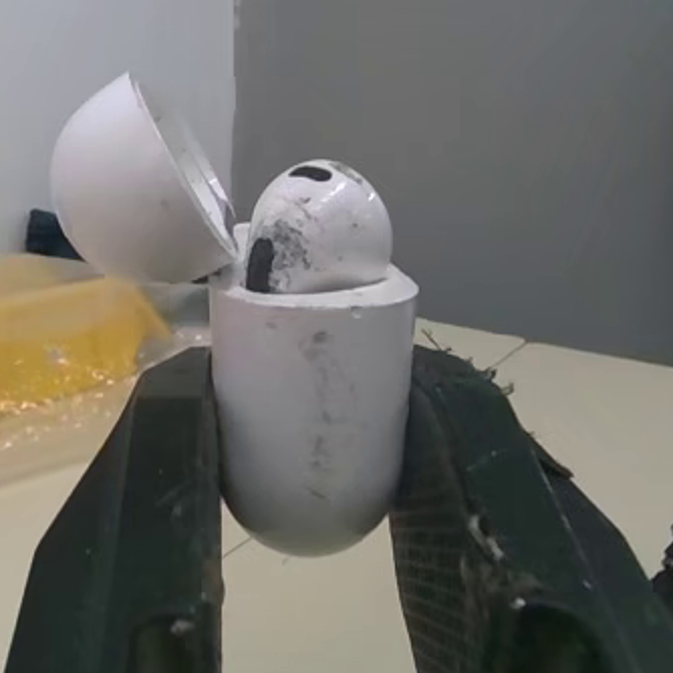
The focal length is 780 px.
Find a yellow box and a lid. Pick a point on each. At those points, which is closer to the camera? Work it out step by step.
Yellow box: pixel (3, 333), depth ≈ 50.0 cm
Lid: pixel (142, 202), depth ≈ 7.4 cm
Compare the depths: 7.4 < 50.0
Answer: lid
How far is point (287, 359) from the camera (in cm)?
7.4
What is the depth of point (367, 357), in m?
0.074
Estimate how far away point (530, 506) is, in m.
0.064
